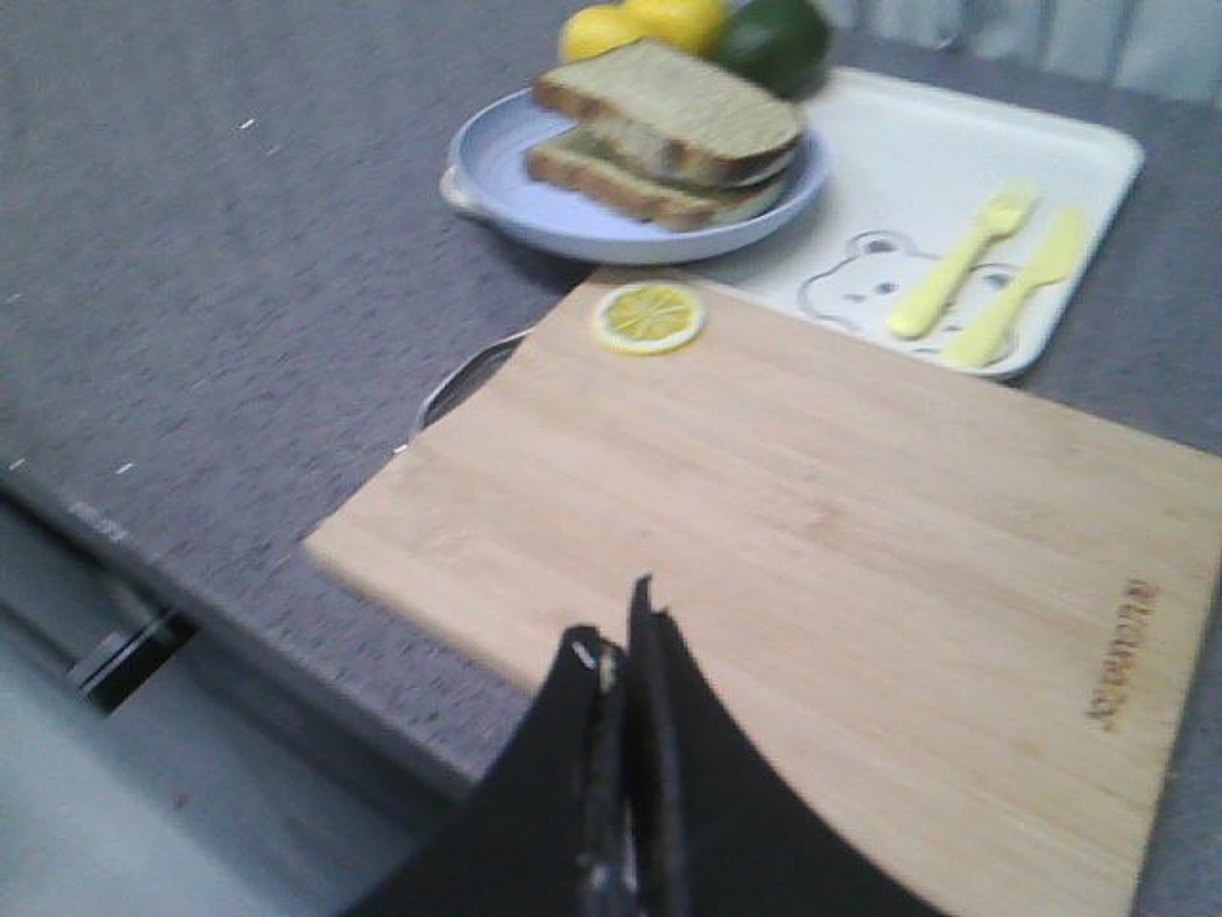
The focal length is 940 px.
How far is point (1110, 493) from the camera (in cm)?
39.8
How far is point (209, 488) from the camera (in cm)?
45.1
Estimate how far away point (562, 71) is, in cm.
56.1
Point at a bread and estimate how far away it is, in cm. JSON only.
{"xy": [676, 115], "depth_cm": 53.8}
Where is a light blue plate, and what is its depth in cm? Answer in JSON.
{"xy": [485, 182], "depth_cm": 58.0}
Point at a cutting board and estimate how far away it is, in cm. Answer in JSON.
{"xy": [936, 577], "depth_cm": 37.3}
